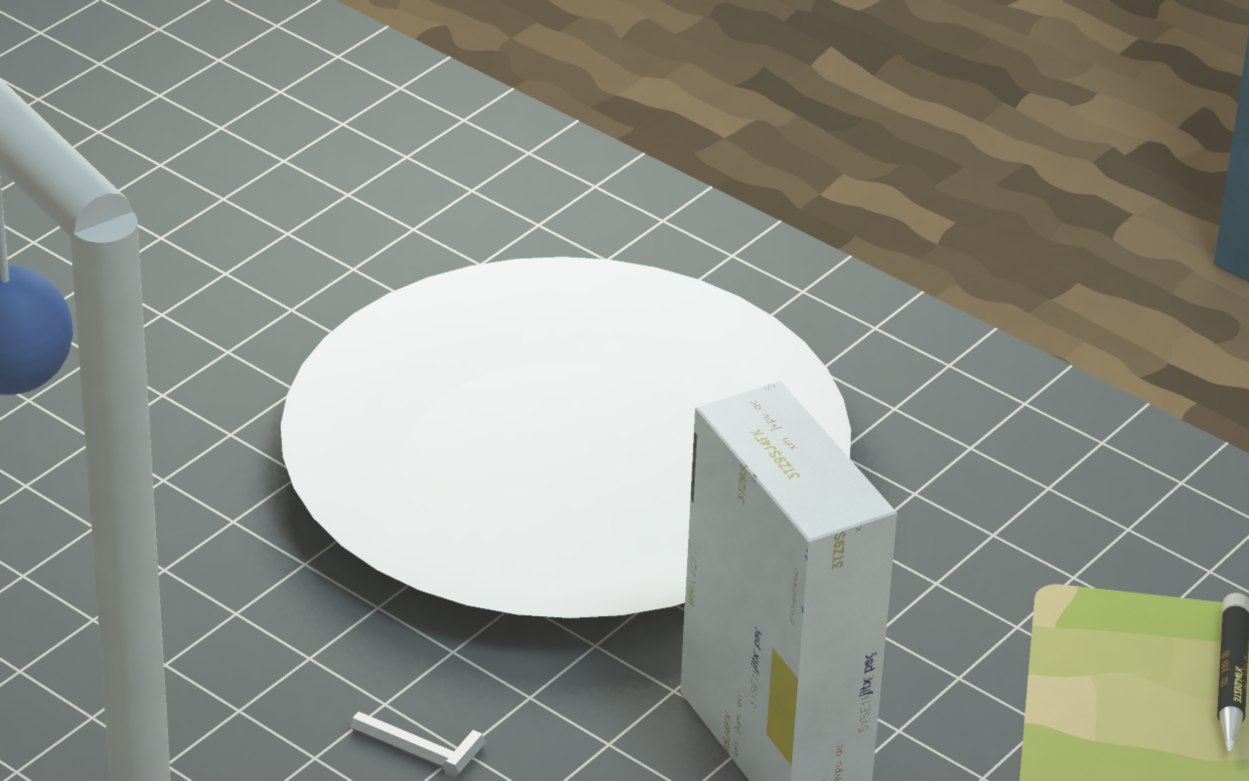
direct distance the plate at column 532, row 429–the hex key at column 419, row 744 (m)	0.21
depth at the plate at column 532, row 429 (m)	1.76
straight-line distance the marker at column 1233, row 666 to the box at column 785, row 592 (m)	0.23
